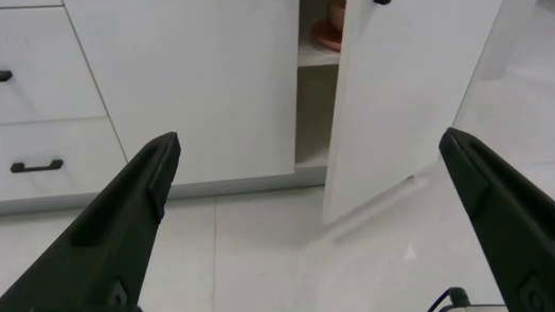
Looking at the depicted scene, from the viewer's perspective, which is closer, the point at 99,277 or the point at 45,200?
the point at 99,277

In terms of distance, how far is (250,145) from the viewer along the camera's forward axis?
77.9 centimetres

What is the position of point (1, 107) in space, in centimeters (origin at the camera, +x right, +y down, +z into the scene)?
(-52.4, -9.2, 67.6)

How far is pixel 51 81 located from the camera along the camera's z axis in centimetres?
65.3

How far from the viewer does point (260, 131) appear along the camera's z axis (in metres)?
0.76

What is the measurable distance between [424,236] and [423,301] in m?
0.17

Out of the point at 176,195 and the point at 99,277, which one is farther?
the point at 176,195

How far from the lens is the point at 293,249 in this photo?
31.52 inches

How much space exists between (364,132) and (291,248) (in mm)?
328

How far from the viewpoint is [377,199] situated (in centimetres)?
89.3

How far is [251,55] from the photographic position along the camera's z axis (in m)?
0.65

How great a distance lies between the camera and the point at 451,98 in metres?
0.75

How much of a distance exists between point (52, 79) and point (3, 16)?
0.379 feet

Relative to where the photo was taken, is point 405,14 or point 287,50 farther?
point 287,50

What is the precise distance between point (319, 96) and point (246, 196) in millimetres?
352

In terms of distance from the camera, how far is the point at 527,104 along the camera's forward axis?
1235 mm

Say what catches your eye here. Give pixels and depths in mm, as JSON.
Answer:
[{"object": "shelf", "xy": [315, 58], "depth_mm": 689}, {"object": "reddish dish", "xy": [328, 26], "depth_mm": 749}, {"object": "floor", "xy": [267, 254], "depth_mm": 790}]

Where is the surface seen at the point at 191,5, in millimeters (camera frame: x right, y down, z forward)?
(-143, -249, 586)
